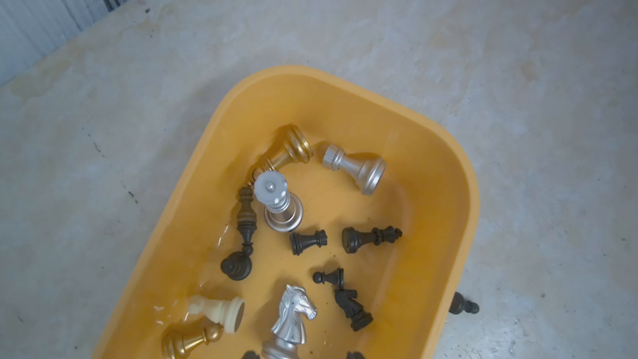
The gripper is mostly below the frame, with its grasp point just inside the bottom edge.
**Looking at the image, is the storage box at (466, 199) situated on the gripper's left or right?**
right

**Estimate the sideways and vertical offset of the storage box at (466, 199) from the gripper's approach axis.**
98mm right / 31mm up

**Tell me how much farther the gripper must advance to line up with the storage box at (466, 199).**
67mm

